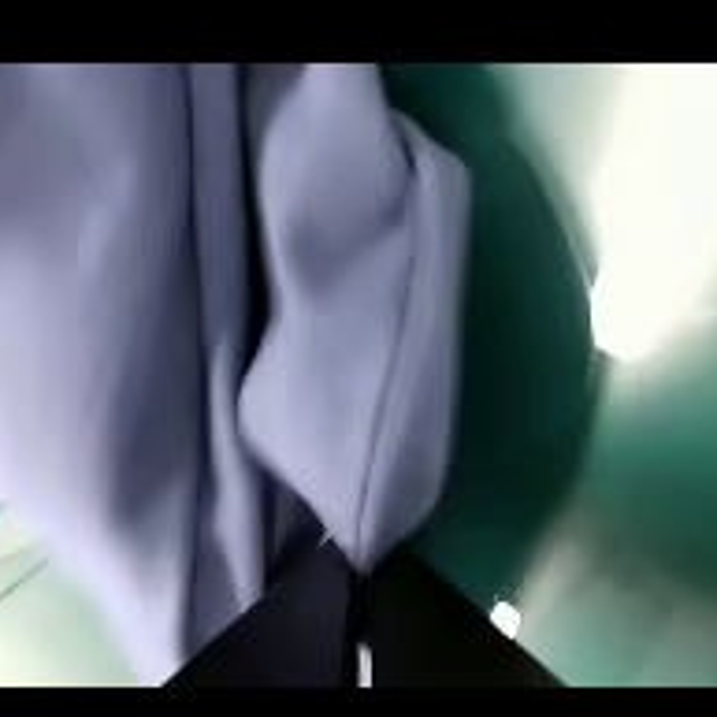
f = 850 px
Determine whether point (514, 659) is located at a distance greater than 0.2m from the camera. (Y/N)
N.
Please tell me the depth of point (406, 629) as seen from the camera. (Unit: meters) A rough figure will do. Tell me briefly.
Point (406, 629) has a depth from the camera of 0.12m.
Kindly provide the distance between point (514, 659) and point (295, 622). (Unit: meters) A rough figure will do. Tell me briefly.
The segment joining point (514, 659) and point (295, 622) has a length of 0.03m.
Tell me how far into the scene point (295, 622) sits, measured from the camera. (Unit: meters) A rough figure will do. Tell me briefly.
In camera coordinates, point (295, 622) has a depth of 0.12m.
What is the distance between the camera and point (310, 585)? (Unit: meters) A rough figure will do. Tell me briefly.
The distance from the camera to point (310, 585) is 0.13m.
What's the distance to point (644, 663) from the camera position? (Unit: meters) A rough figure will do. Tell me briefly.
From the lens, point (644, 663) is about 0.15m away.
